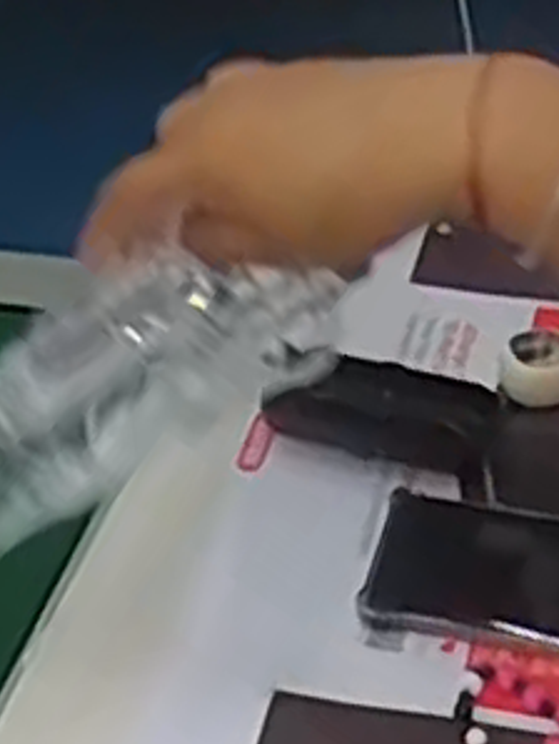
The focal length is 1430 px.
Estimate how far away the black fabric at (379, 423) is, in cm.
68.1
